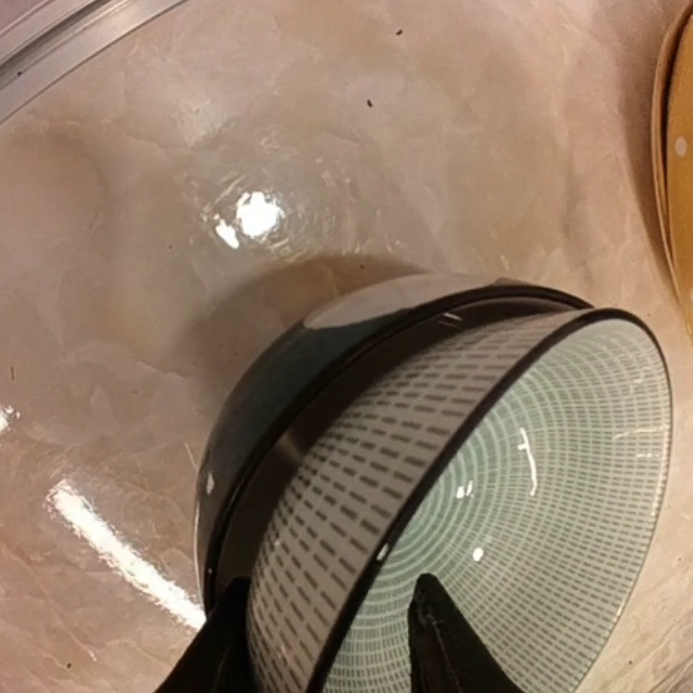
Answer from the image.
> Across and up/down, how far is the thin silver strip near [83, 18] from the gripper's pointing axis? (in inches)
left 2.5 in, up 4.5 in
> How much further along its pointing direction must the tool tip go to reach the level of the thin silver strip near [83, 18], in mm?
around 72 mm
